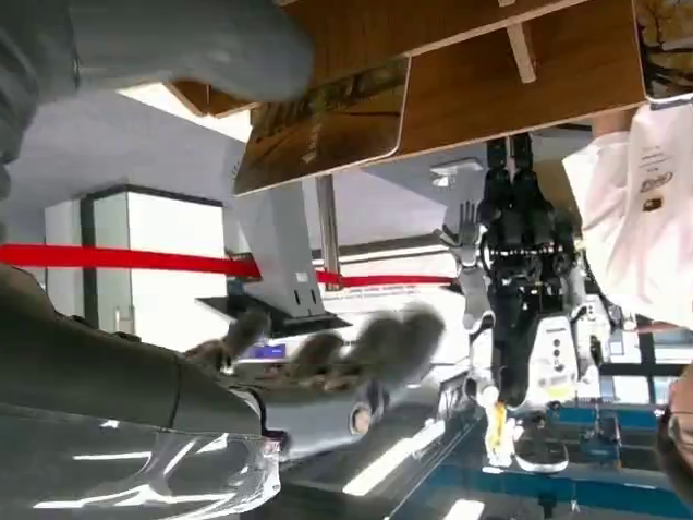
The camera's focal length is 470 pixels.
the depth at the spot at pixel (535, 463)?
1999 mm from the camera.
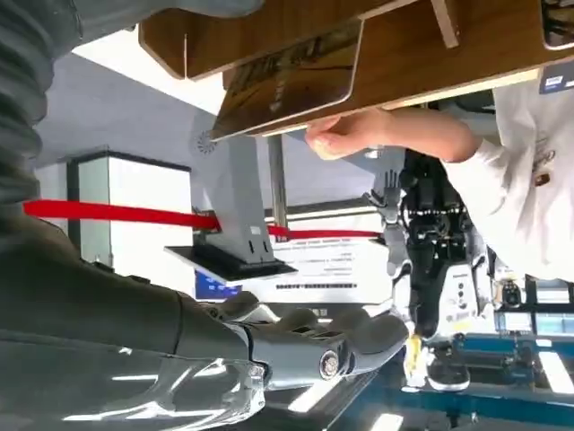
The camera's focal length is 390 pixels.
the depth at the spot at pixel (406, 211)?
2003 mm from the camera.
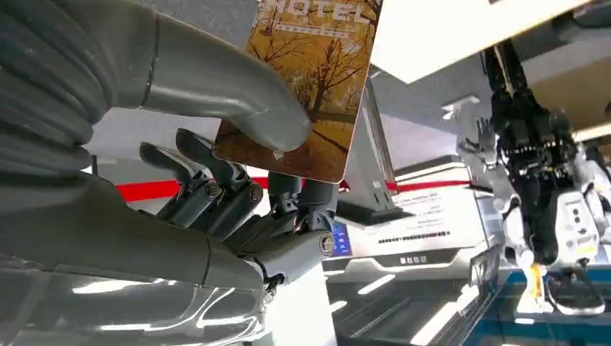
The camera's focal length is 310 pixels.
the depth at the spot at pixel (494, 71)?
1850 mm from the camera.
